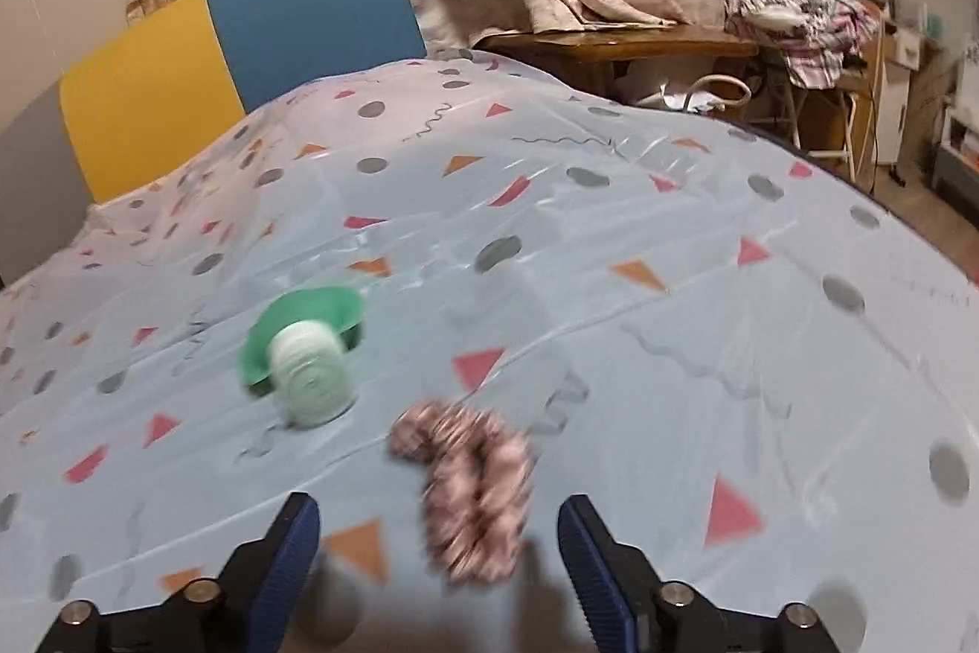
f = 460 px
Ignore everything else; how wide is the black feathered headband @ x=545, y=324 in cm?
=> no black feathered headband visible
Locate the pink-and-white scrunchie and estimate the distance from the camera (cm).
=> x=475, y=491, 15.0 centimeters
